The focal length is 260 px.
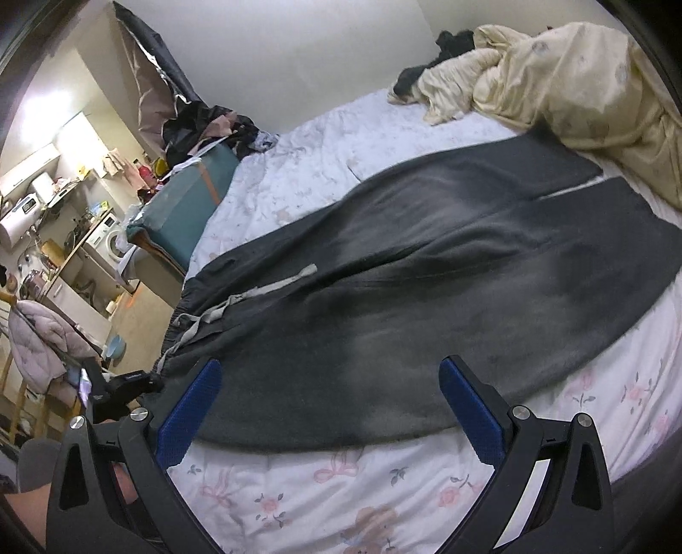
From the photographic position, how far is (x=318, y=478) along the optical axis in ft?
0.714

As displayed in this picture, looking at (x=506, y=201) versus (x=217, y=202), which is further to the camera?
(x=217, y=202)

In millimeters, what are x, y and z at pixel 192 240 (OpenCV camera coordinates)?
(-395, -124, 668)

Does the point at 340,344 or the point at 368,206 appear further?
the point at 368,206

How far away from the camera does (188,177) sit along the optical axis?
0.734m

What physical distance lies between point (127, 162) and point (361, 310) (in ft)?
10.670

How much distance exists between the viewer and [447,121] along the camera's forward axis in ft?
2.012

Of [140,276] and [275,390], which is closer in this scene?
[275,390]

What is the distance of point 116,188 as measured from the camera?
6.850 ft

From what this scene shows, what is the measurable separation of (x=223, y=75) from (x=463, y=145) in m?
1.469

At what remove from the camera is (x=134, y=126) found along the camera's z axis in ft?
3.715

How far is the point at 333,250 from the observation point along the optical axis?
1.460ft

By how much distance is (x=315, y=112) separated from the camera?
4.517 ft

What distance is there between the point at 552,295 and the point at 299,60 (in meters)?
1.675

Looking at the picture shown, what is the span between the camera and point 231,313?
16.26 inches

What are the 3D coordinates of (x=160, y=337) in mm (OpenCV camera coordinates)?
(-1097, 347, 1407)

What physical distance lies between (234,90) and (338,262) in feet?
4.922

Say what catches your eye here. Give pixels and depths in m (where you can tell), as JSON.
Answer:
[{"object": "cream duvet", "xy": [576, 77]}, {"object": "bed", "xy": [324, 154], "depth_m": 0.794}, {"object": "pants", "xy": [426, 273], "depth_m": 0.304}]
